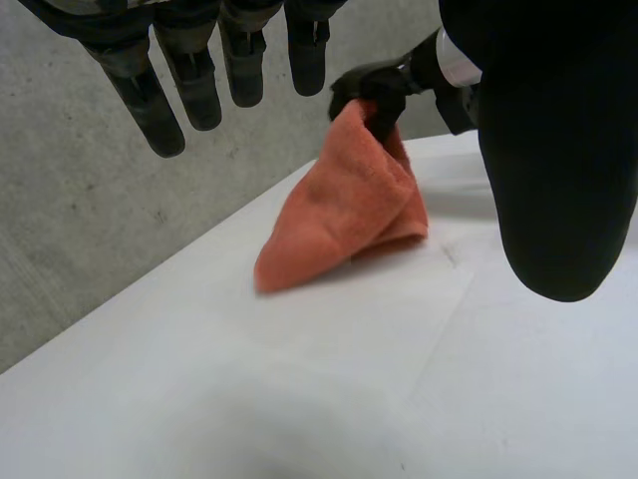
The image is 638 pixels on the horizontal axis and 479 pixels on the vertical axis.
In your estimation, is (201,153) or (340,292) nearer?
(340,292)

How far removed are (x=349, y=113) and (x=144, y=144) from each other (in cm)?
41.3

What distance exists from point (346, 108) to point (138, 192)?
1.350 ft

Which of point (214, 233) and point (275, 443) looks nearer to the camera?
point (275, 443)

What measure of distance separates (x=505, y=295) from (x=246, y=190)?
62.3 centimetres

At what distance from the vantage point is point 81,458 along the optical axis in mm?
324

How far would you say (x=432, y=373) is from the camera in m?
0.282

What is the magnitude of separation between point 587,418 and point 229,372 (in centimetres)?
27.1

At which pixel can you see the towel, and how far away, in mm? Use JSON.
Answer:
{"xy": [344, 214], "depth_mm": 427}

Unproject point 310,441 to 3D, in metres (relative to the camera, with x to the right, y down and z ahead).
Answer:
(-0.006, 0.135, 0.265)

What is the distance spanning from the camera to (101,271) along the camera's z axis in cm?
62.4

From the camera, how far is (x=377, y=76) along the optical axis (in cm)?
43.4

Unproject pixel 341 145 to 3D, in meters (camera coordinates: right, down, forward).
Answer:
(0.024, -0.107, 0.430)

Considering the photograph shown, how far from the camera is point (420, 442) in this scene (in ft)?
0.783

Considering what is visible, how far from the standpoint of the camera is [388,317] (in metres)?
0.350

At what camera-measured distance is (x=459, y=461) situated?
0.221 metres

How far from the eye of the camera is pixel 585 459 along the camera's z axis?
7.87 inches

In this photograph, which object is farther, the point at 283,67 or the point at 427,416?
the point at 283,67
